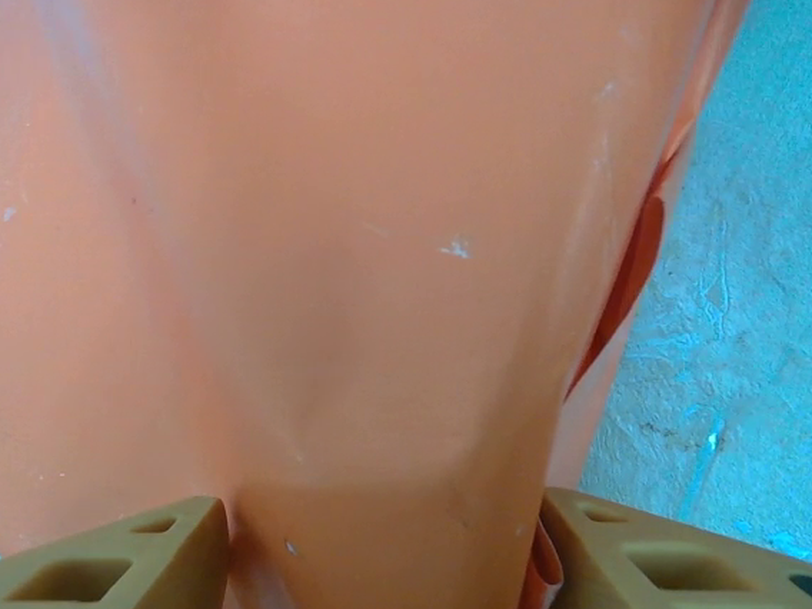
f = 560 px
What's the left-right separation from the fingertips to the paper located at [348, 259] in cm? Leave out the unit. Count right as positive. -> -0.4
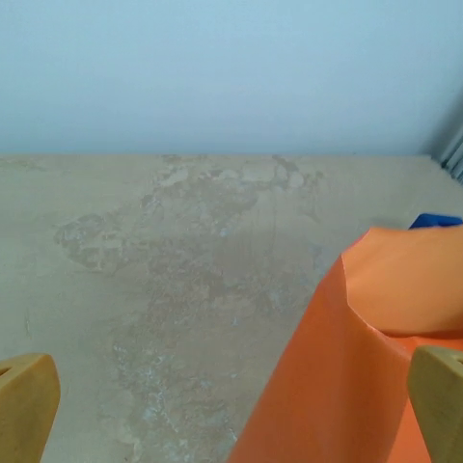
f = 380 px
What's the left-right separation from the fingertips to the paper located at [375, 338] in cm? Leave out the unit. Count right as positive. -> 4.2
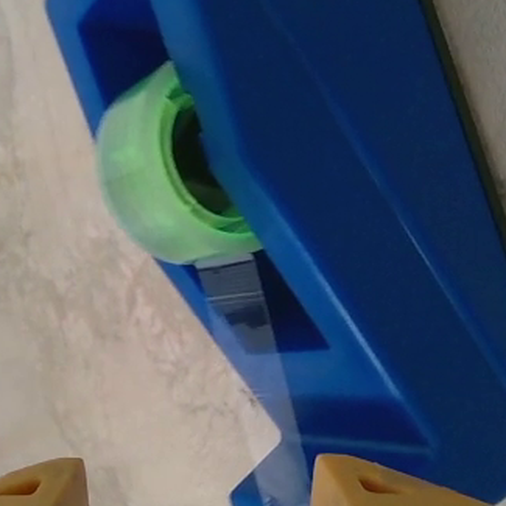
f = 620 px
What's the left-right separation from the fingertips to the blue dispenser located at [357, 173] in cm? Leave out the unit. Use signs: + is right. -> 3.0
